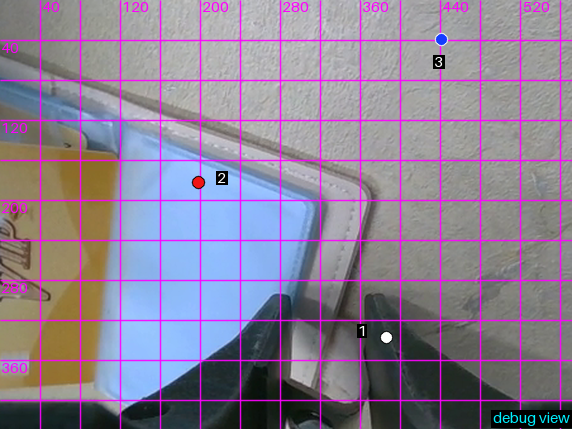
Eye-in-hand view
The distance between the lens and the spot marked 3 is 0.12m.
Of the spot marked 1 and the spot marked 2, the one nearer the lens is the spot marked 1.
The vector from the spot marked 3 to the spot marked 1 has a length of 0.07m.
